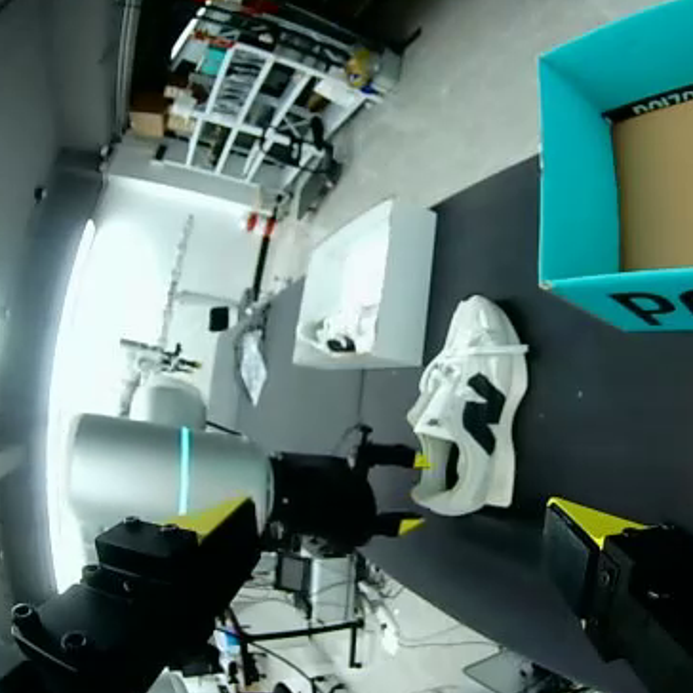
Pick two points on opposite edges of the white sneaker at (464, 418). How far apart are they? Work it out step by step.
Physical span ~ 27.3 cm
Endpoints: (452, 514), (480, 297)
Apparent span = sqrt((480 - 452)**2 + (514 - 297)**2) = 219 px
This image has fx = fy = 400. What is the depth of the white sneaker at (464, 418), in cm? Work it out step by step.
Distance = focal length * physical span / apparent span = 400 * 27.3 / 219 = 49.9 cm
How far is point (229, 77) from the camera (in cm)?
266.3
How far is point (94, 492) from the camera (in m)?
0.24
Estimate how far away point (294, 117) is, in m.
3.89
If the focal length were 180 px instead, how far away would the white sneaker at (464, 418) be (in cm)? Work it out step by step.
Distance = focal length * physical span / apparent span = 180 * 27.3 / 219 = 22.4 cm
